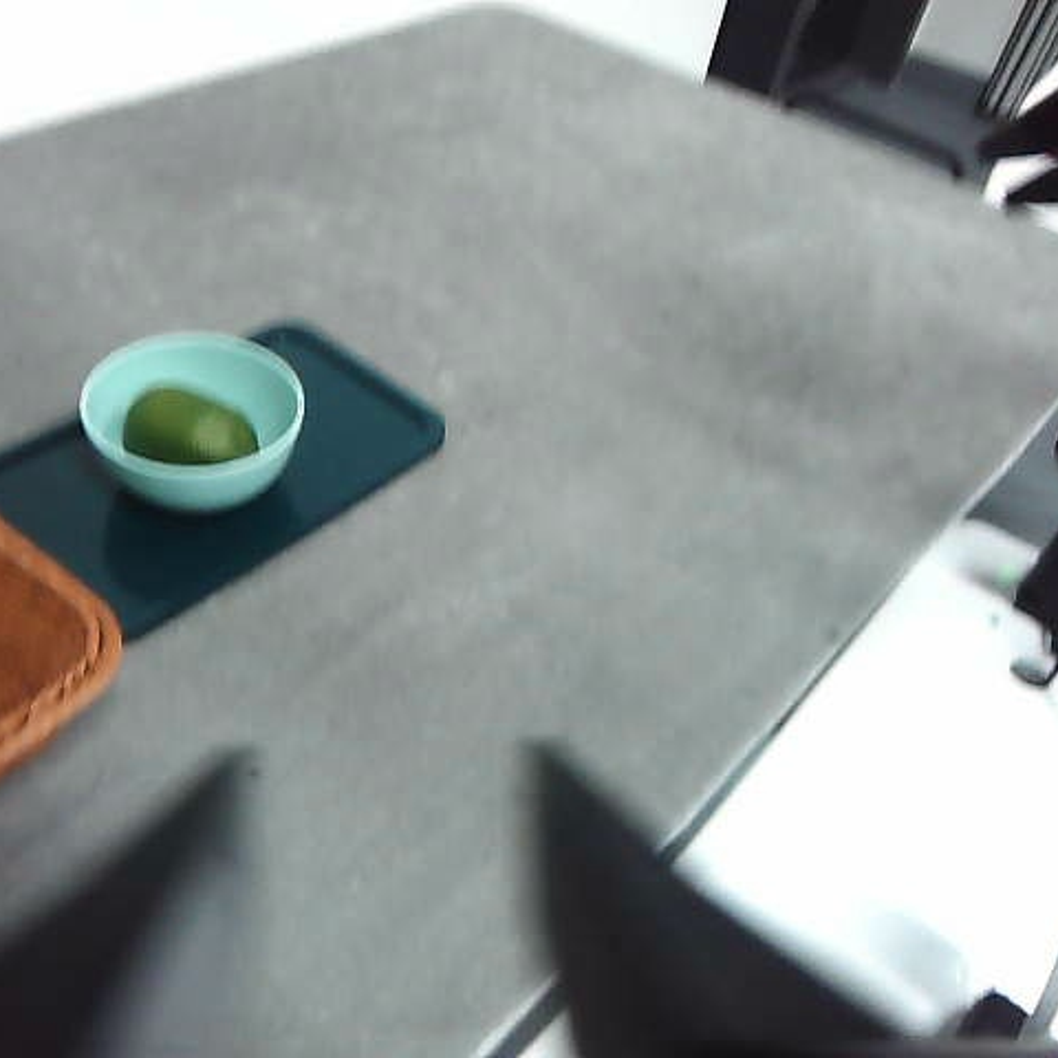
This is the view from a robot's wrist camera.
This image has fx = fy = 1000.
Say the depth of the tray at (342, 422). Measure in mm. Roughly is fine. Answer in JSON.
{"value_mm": 639}
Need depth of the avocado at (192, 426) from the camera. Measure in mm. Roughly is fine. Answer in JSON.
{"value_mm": 552}
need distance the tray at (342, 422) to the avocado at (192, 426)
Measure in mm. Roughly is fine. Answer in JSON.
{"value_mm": 117}
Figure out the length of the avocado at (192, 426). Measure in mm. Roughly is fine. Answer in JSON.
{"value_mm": 71}
